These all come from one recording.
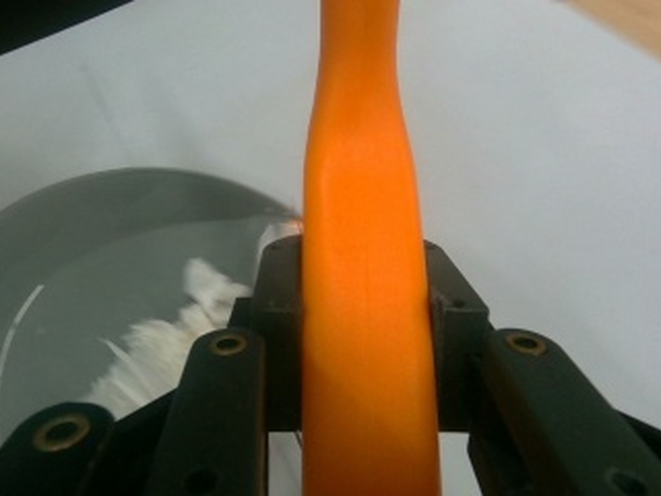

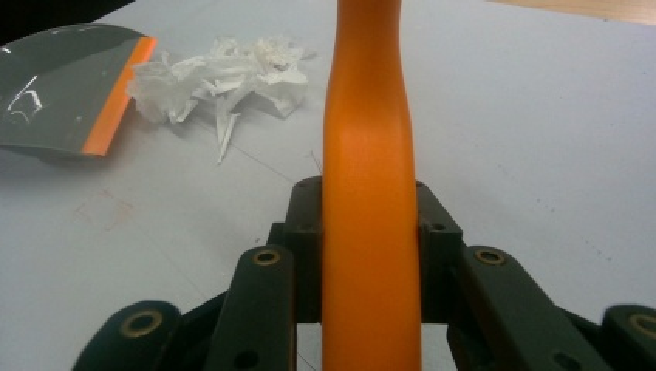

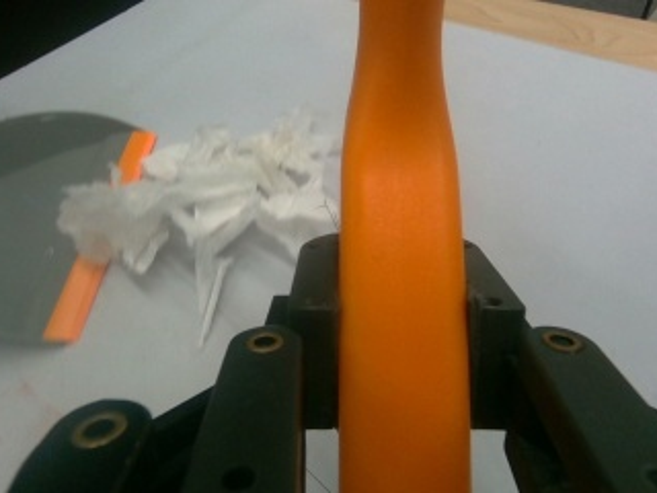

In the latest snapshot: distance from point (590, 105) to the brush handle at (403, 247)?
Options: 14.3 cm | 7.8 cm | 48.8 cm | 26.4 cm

26.4 cm

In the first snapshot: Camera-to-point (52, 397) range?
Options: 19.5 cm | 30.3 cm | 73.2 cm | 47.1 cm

19.5 cm

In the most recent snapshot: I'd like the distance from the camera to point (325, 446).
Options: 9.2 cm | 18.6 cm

18.6 cm

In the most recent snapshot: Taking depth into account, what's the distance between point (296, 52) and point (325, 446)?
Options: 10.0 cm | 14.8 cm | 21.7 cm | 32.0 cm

32.0 cm

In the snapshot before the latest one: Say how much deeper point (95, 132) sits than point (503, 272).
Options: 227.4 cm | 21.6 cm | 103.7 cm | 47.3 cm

21.6 cm

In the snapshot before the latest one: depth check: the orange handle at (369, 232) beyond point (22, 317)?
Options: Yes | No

No

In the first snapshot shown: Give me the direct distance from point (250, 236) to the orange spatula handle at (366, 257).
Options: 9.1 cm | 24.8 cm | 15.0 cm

15.0 cm

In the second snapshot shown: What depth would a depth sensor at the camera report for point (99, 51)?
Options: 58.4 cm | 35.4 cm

35.4 cm

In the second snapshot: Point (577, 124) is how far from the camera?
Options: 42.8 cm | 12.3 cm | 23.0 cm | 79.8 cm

23.0 cm

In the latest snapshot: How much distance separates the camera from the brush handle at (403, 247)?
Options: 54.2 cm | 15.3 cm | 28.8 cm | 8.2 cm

8.2 cm

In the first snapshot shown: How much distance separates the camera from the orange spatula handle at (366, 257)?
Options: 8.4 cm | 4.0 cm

8.4 cm

